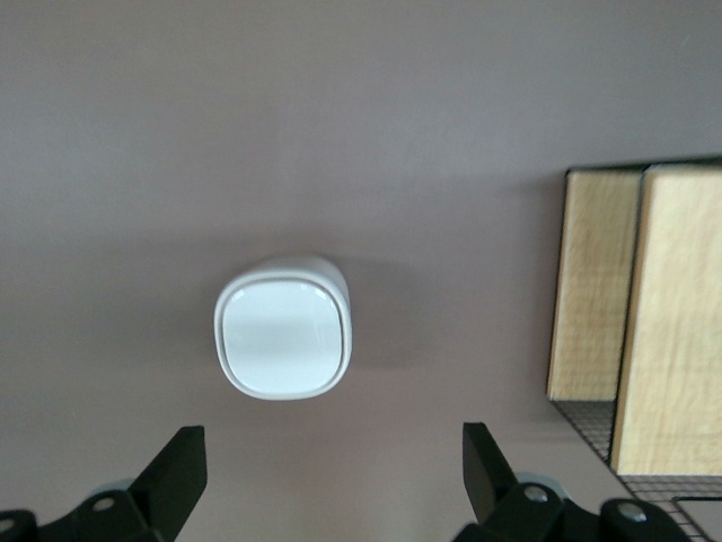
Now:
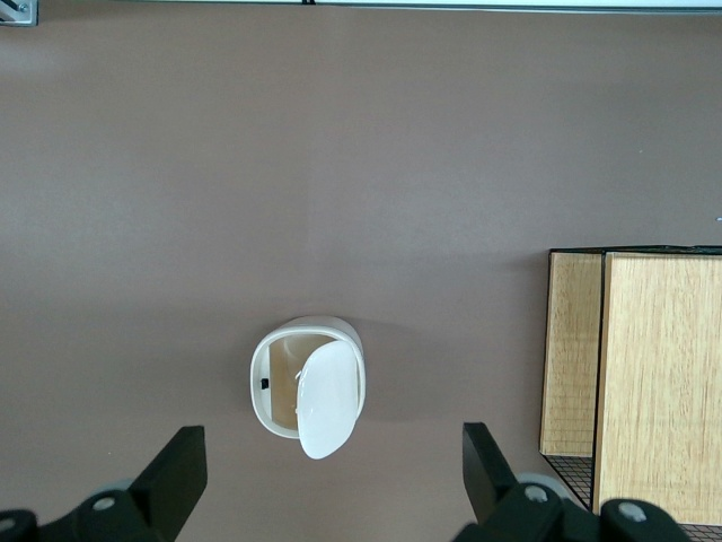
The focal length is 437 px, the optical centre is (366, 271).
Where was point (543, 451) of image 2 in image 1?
[550, 395]
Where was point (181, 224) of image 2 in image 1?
[121, 148]
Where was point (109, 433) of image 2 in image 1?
[68, 392]
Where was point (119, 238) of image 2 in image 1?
[47, 169]
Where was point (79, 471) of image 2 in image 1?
[39, 433]
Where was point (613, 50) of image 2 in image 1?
out of view
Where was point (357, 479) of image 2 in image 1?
[347, 430]
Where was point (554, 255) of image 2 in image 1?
[572, 176]
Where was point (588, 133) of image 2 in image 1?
[621, 19]
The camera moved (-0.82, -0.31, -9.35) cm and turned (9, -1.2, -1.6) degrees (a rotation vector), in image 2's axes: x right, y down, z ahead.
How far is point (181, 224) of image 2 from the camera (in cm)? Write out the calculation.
Match in image 1: (121, 148)
Lens distortion: small
Without the rotation = (121, 148) rotated by (-9, 1.2, 1.6) degrees = (143, 214)
Disparity in x = 143 - 181 = -38 px
Pixels from centre = 143 - 366 = -223 px
Depth = (focal length * move right - pixels from centre * move ahead) / disparity = (437 * (-0.82) - (-223) * (-9.35)) / (-38) = (-358.34 - 2085.05) / (-38) = -2443.39 / (-38) = 64.3 cm
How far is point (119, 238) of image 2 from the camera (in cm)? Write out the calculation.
Match in image 1: (47, 169)
Lens distortion: small
Without the rotation = (47, 169) rotated by (-9, 1.2, 1.6) degrees = (70, 232)
Disparity in x = 70 - 119 = -49 px
Pixels from centre = 70 - 366 = -296 px
Depth = (focal length * move right - pixels from centre * move ahead) / disparity = (437 * (-0.82) - (-296) * (-9.35)) / (-49) = (-358.34 - 2767.6) / (-49) = -3125.94 / (-49) = 63.8 cm
